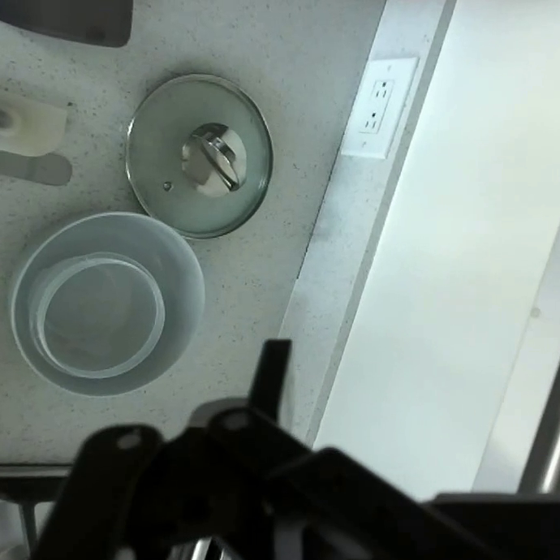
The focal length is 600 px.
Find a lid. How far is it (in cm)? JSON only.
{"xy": [197, 132], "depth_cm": 61.3}
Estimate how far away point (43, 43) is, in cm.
52.8
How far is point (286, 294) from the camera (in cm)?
77.7
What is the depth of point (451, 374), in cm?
60.8
